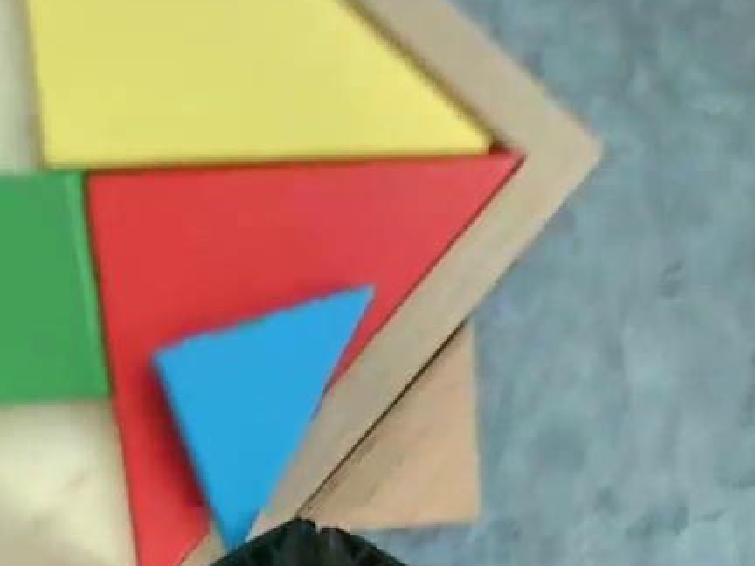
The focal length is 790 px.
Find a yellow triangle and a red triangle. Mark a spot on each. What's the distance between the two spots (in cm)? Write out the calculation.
Yellow triangle: pixel (161, 70), depth ≈ 11.8 cm
Red triangle: pixel (200, 247), depth ≈ 12.2 cm
Offset across the image ≈ 2.6 cm
Depth offset = 12.2 - 11.8 = 0.4 cm
Straight-line distance = √(offset across the image² + depth offset²) = √(2.6² + 0.4²) = 2.6 cm
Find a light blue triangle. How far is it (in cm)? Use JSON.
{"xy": [247, 385], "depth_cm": 12.2}
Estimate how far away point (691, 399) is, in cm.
14.5
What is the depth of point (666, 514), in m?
0.15
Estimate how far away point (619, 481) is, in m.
0.14
